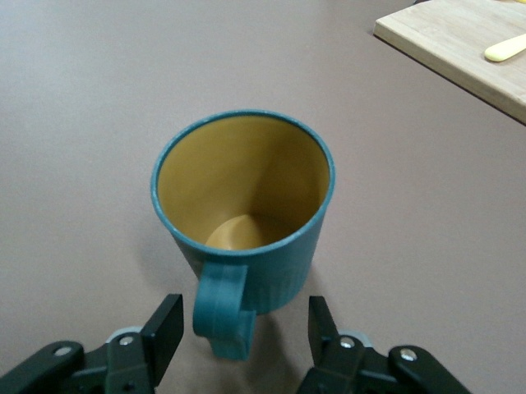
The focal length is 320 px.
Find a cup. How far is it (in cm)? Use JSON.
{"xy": [243, 180], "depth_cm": 20.4}
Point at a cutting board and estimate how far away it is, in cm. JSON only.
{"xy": [446, 34], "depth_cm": 36.0}
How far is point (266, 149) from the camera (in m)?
0.179
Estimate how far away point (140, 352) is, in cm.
10.7
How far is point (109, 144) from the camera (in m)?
0.287
